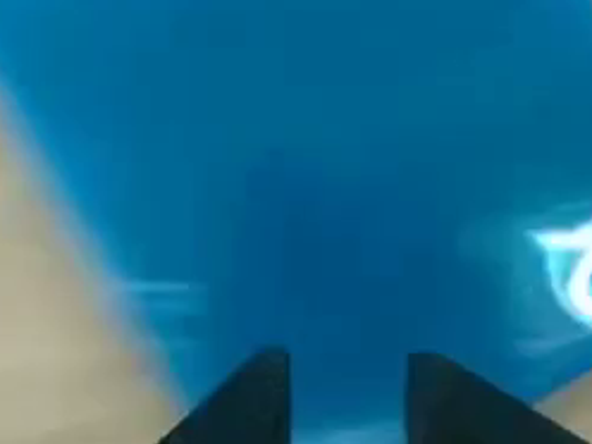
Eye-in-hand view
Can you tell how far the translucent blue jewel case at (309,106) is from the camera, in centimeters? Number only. 19.7
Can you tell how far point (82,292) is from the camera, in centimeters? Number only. 19.8
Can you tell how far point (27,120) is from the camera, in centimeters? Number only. 19.7
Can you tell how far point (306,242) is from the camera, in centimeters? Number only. 19.7
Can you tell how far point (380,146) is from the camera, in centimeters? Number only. 19.7
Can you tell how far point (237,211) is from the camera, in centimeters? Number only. 19.7
